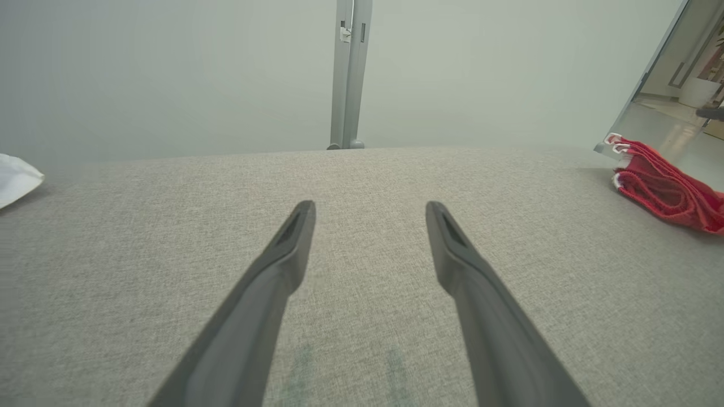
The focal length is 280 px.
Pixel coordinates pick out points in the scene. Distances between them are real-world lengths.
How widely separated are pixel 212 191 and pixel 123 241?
0.075 m

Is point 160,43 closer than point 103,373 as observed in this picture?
No

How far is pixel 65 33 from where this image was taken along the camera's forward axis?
1.195 ft

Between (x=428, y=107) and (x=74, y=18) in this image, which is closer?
(x=74, y=18)

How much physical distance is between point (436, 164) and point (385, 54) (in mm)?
340

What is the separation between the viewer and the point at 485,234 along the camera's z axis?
238 mm

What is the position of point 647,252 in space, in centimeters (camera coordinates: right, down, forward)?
(27.3, 5.6, 25.0)

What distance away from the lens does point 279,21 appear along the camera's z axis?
46.1 centimetres

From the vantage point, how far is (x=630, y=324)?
0.181 metres

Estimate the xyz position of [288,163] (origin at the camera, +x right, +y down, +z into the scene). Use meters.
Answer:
(-0.080, -0.034, 0.300)

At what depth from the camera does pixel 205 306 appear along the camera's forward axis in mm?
154

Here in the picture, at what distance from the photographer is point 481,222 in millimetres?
252

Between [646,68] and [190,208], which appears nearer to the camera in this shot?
[190,208]

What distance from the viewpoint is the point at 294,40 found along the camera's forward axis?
485mm

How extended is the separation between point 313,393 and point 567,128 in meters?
1.041

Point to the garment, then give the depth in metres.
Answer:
(668, 192), 0.312 metres

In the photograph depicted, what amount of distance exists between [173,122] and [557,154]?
64.6cm

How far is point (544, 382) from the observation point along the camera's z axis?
53mm
